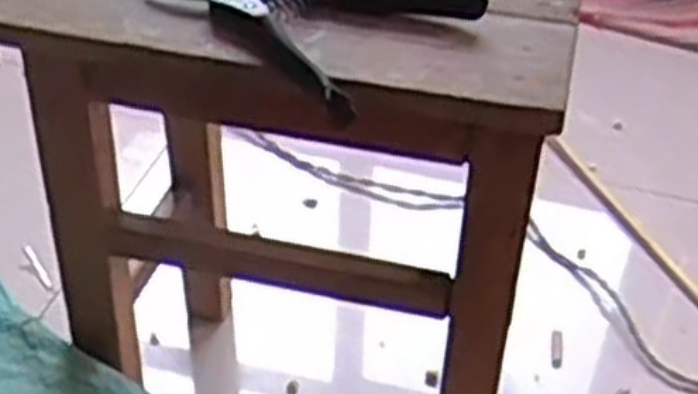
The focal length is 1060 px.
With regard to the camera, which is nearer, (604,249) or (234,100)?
(234,100)

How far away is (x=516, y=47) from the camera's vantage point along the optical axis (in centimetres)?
64.2

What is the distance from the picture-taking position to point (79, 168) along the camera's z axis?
719 mm

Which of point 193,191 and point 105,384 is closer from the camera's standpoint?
point 105,384

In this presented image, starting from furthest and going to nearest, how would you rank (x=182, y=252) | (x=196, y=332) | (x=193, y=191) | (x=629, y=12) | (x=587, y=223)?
(x=629, y=12) > (x=587, y=223) > (x=196, y=332) > (x=193, y=191) > (x=182, y=252)

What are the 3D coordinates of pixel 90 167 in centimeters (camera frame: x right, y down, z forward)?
(-17.4, -2.0, 72.1)

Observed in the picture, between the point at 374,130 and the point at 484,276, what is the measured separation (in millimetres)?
128

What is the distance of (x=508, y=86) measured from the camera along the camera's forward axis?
1.973 ft

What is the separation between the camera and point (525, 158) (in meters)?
0.62

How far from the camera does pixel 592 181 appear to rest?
1.26 m

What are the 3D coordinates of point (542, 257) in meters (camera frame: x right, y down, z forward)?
(0.213, 0.067, 1.161)

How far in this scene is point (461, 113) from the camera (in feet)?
1.99

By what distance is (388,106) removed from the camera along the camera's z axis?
0.62 meters

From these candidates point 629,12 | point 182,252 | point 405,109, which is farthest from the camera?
point 629,12

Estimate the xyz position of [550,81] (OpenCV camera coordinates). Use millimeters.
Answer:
(116, -67, 606)

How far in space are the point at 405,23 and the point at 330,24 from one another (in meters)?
0.05

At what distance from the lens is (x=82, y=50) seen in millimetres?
650

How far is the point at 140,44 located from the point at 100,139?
0.12 m

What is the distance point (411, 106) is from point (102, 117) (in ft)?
0.73

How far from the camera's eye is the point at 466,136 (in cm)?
62.0

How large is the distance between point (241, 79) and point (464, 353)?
0.24 metres

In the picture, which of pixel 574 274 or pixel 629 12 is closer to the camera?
pixel 574 274

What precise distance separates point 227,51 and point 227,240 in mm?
169
